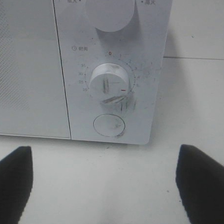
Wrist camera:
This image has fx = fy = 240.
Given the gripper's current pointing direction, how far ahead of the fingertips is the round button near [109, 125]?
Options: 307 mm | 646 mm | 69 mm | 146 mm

146 mm

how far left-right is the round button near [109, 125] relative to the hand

8 mm right

